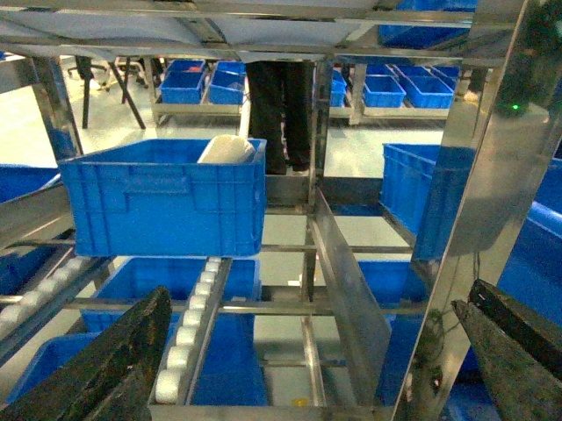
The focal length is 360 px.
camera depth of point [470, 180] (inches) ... 7.1
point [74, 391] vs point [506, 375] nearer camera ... point [74, 391]
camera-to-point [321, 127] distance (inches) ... 35.4
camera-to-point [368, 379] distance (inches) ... 14.7
